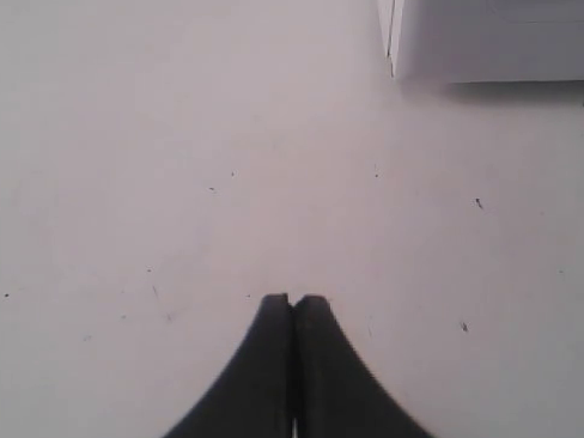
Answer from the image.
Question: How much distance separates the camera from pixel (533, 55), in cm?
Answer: 30.1 cm

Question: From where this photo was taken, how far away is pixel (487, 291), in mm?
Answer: 252 mm

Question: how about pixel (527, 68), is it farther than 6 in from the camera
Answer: yes

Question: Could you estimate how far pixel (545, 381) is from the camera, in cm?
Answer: 22.4 cm

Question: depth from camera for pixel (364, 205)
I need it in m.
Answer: 0.287 m

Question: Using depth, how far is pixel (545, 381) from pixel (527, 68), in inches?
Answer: 6.5 in

